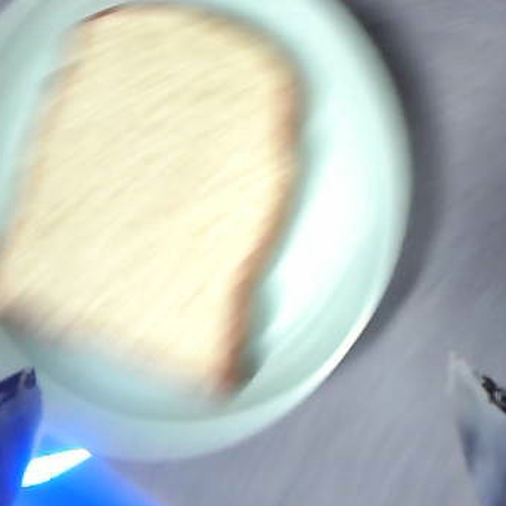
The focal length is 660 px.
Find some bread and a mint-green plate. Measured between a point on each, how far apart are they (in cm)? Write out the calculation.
Bread: pixel (136, 248), depth: about 26.8 cm
Mint-green plate: pixel (322, 285), depth: about 26.0 cm
Gap in the image plane: about 7.6 cm
Depth gap = 26.8 - 26.0 = 0.8 cm
Straight-line distance = sqrt(gap in the image plane^2 + depth gap^2) = sqrt(7.6^2 + 0.8^2) = 7.6 cm
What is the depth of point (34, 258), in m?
0.282
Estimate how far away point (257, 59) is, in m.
0.253
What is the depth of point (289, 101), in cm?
25.3
